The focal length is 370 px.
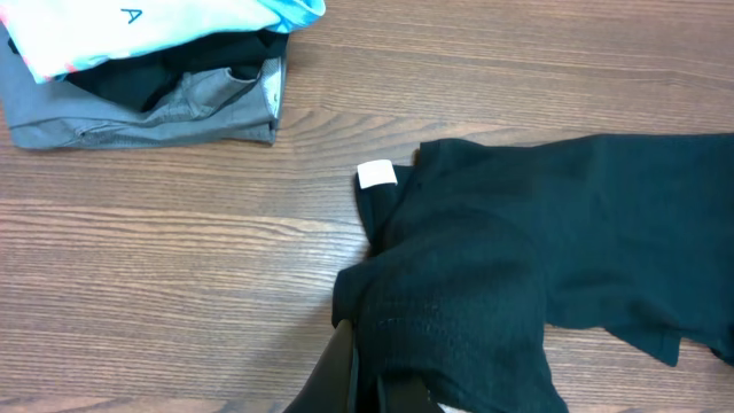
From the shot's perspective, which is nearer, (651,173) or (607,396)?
(607,396)

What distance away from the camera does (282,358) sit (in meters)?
0.325

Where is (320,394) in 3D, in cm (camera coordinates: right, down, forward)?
(-0.8, 3.0, 5.9)

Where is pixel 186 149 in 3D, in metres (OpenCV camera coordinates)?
(-0.185, -0.059, 0.376)

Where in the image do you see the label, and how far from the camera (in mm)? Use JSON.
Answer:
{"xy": [377, 173], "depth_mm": 373}

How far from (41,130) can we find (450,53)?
429 mm

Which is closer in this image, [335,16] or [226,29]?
[226,29]

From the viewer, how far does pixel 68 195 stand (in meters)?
0.351

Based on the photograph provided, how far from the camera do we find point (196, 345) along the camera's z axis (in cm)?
32.1

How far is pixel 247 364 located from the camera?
321 mm

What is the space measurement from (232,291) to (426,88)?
300 millimetres

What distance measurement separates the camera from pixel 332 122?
1.322 feet

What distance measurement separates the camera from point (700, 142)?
40.9cm

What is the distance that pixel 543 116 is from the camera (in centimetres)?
43.2

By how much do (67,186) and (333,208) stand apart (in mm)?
255

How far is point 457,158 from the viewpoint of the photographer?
38.4cm

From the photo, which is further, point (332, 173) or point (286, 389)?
point (332, 173)

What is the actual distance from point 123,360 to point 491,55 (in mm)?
497

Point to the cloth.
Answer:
(483, 286)
